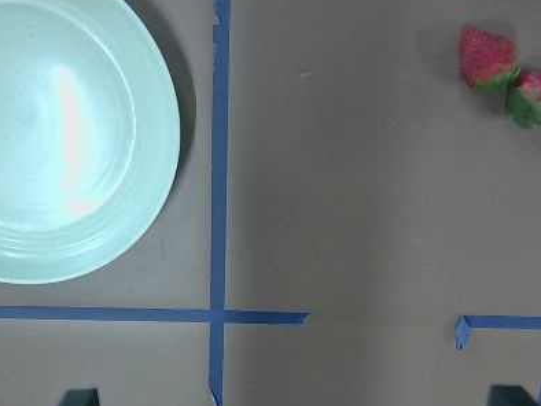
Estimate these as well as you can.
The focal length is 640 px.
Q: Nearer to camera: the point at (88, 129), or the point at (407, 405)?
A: The point at (88, 129).
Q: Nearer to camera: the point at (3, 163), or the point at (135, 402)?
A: The point at (3, 163).
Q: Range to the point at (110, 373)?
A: 0.450 m.
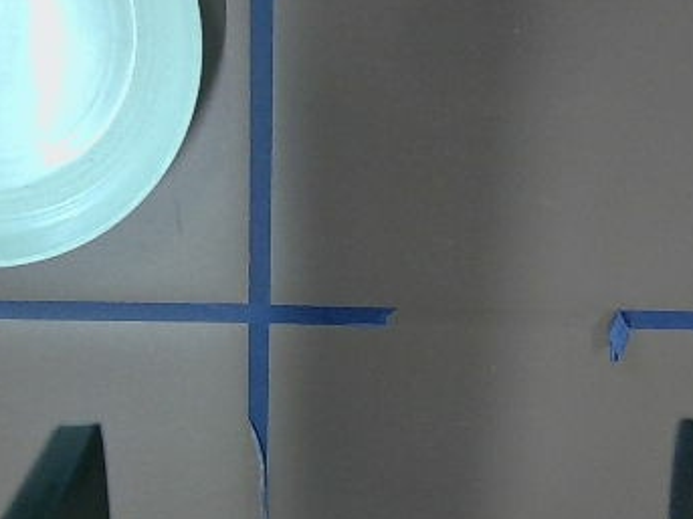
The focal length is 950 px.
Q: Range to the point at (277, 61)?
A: 0.397 m.
